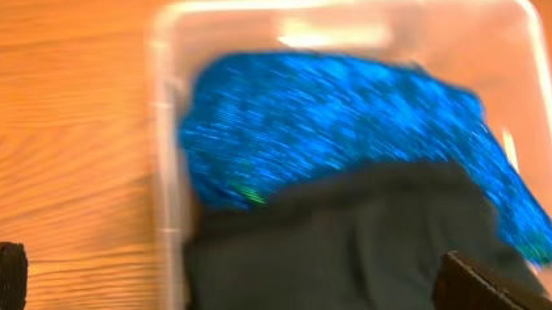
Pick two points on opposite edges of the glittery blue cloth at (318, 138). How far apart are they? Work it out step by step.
True size ≈ 23.6 cm
Opposite edges: (186, 115), (515, 172)
Size in pixels = √((515 - 186)² + (172 - 115)²) = 334 px
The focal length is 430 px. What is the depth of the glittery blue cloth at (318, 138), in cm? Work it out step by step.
Distance = focal length · true size / size in pixels = 430 · 23.6 / 334 = 30.4 cm
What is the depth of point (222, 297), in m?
0.246
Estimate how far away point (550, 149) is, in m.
0.292
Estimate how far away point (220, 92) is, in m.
0.303
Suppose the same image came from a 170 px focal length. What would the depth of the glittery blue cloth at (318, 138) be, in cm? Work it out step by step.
Distance = focal length · true size / size in pixels = 170 · 23.6 / 334 = 12.0 cm
